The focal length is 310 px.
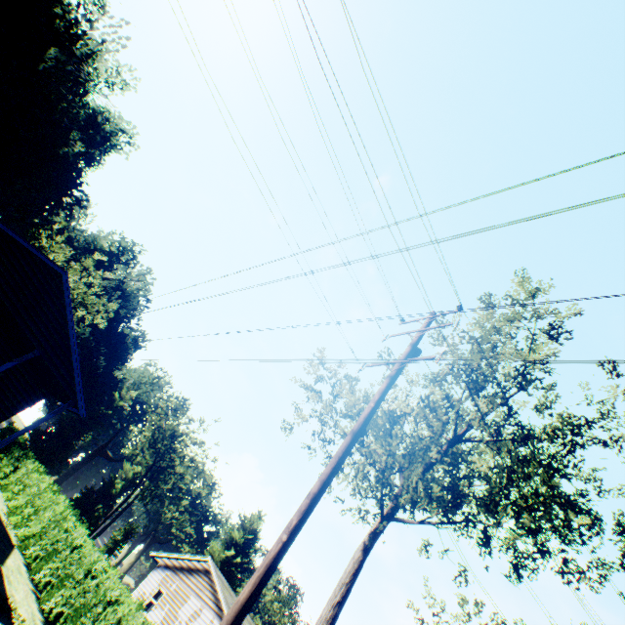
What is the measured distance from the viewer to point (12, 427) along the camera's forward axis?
3753 cm

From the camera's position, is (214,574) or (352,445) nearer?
(352,445)

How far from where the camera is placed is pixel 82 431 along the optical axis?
2741 inches

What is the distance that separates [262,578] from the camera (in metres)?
4.37

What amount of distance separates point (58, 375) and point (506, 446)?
68.4ft

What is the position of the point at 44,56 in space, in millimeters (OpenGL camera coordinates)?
(-26257, 25109, -30609)

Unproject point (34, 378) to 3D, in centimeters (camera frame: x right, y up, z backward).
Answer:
(-1438, -341, -1617)

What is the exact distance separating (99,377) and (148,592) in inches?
1617

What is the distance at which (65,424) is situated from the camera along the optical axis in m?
70.4

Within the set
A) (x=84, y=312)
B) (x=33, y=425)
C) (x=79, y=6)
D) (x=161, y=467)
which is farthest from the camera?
(x=161, y=467)

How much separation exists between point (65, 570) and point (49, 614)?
1463 mm

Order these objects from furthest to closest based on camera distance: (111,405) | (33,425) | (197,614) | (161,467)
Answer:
(111,405) > (161,467) > (197,614) > (33,425)

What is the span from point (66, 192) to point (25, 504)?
42.7 metres

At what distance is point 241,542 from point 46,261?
68.0 metres

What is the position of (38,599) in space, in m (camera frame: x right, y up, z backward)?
(-11.39, -11.92, -12.99)

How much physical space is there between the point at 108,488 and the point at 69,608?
70308mm

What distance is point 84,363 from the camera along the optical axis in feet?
175

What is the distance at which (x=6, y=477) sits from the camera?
24531mm

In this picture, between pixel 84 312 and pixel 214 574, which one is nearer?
pixel 214 574

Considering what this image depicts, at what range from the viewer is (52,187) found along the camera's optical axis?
145 feet

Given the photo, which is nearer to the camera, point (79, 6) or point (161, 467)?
point (79, 6)

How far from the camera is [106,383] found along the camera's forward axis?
54.6m

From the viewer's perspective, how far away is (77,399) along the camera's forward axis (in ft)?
42.6
